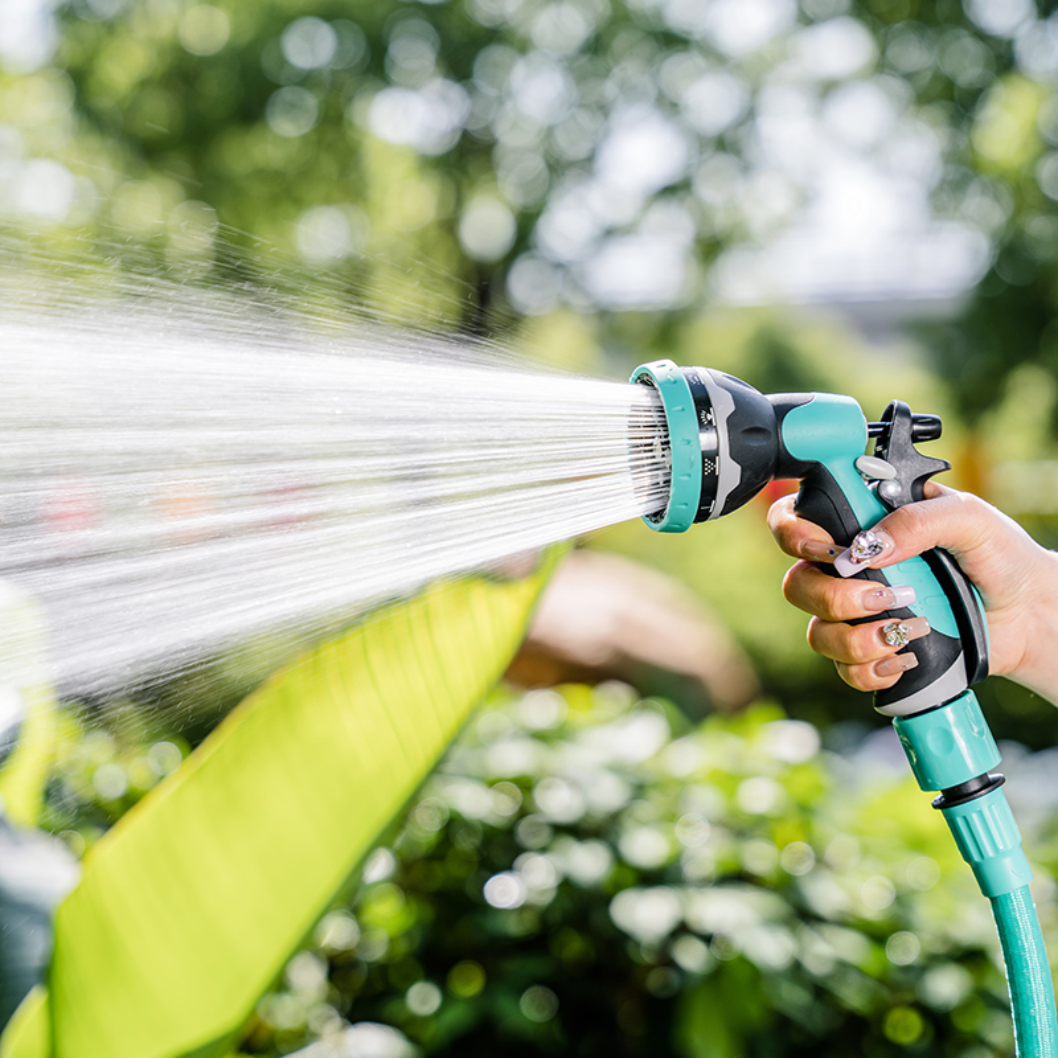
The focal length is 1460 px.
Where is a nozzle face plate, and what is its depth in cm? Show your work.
Position in the image: (677, 445)
Endpoints: (668, 360), (685, 530)
Size in the image = √((685 − 668)² + (530 − 360)²) = 171 px
Real size ≈ 5.6 cm
Depth = focal length × real size / size in the image = 1460 × 5.6 / 171 = 47.8 cm
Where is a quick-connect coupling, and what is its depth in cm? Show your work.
Position in the image: (967, 788)
Endpoints: (933, 709), (1012, 892)
Size in the image = √((1012 − 933)² + (892 − 709)²) = 199 px
Real size ≈ 6.8 cm
Depth = focal length × real size / size in the image = 1460 × 6.8 / 199 = 49.9 cm
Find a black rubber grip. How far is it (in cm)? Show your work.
Position in the image: (931, 648)
Endpoints: (810, 471), (963, 688)
Size in the image = √((963 − 810)² + (688 − 471)²) = 266 px
Real size ≈ 9.1 cm
Depth = focal length × real size / size in the image = 1460 × 9.1 / 266 = 49.9 cm
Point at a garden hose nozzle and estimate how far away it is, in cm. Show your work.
Position in the image: (827, 497)
Endpoints: (660, 360), (985, 646)
Size in the image = √((985 − 660)² + (646 − 360)²) = 433 px
Real size ≈ 14.7 cm
Depth = focal length × real size / size in the image = 1460 × 14.7 / 433 = 49.6 cm
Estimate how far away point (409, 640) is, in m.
0.547
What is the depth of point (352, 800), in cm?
52.4
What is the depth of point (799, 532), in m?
0.517
